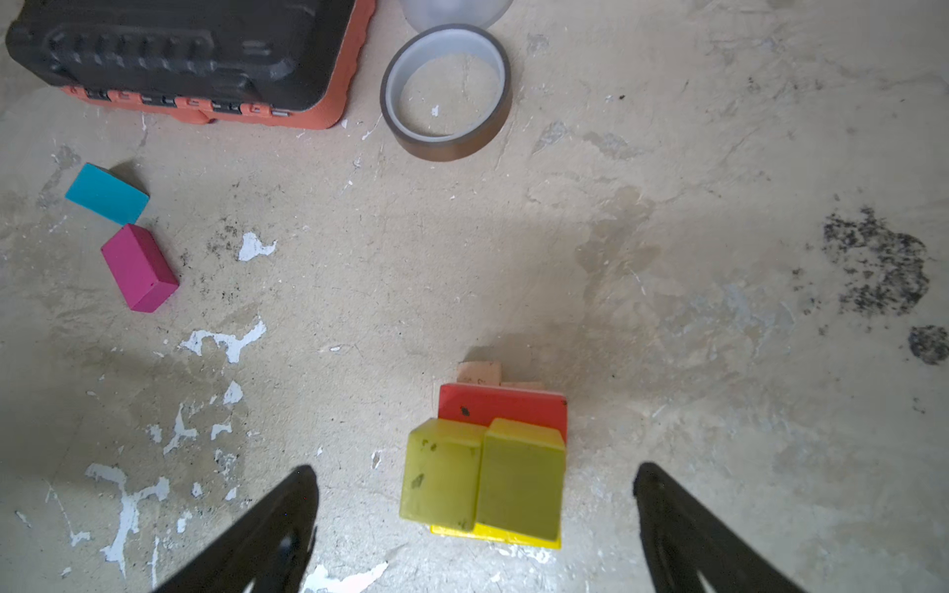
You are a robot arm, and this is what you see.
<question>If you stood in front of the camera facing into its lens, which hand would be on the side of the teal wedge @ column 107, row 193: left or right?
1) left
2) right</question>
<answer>2</answer>
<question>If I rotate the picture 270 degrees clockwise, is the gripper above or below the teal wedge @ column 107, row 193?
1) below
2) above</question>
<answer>2</answer>
